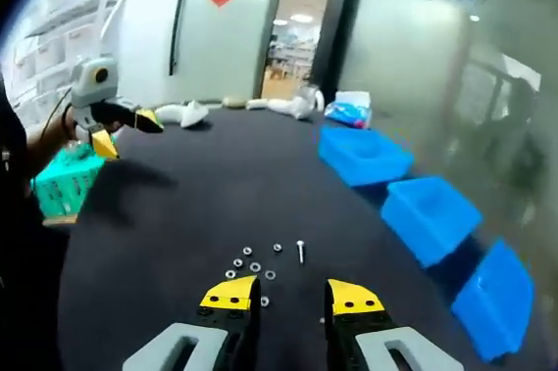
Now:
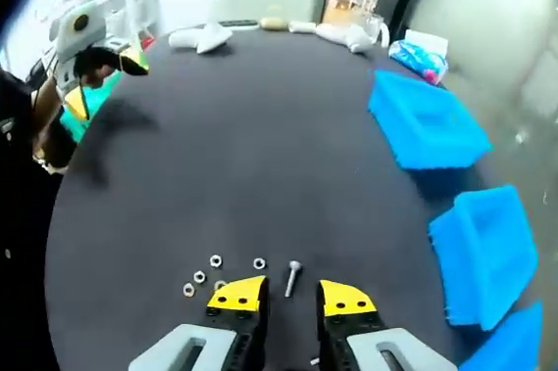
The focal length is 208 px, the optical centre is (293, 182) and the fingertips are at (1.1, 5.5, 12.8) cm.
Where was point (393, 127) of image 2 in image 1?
[339, 162]
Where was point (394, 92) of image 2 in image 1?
[335, 139]
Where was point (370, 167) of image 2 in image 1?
[329, 190]
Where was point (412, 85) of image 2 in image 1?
[347, 132]
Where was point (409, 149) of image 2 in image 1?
[352, 173]
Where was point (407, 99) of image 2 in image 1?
[346, 142]
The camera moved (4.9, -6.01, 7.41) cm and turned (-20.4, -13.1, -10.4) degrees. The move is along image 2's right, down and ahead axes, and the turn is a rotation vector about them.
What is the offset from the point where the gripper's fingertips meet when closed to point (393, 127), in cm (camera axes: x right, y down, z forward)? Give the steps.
Same point in image 1: (339, 162)
Lens distortion: too large to triangulate
Estimated depth ≈ 21.0 cm
Right of the camera ≈ 11.2 cm
Down from the camera ≈ -6.1 cm
From the fingertips = (right, down, depth) - fingertips = (11.2, -6.1, 21.0) - (1.1, 5.5, 12.8) = (10.1, -11.6, 8.2) cm
Would closing now pinch that exact spot? no
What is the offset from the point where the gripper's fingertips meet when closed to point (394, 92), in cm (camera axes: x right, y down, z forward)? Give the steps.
Same point in image 1: (335, 139)
Lens distortion: too large to triangulate
Estimated depth ≈ 19.8 cm
Right of the camera ≈ 11.3 cm
Down from the camera ≈ -10.1 cm
From the fingertips = (right, down, depth) - fingertips = (11.3, -10.1, 19.8) - (1.1, 5.5, 12.8) = (10.2, -15.6, 7.0) cm
Would closing now pinch that exact spot? no
